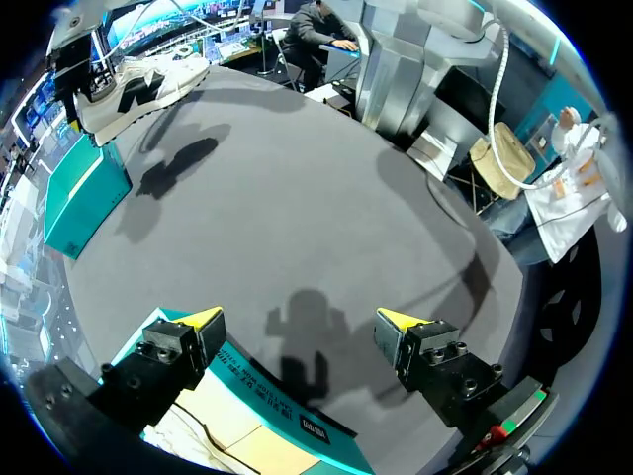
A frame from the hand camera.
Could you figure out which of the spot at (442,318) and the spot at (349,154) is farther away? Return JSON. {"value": "spot at (349,154)"}
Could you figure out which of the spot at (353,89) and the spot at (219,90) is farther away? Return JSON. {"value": "spot at (353,89)"}
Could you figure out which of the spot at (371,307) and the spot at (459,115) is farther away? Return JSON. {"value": "spot at (459,115)"}
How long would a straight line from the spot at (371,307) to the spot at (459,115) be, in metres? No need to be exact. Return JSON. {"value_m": 1.12}
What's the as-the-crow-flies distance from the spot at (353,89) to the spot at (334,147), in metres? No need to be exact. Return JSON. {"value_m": 0.80}
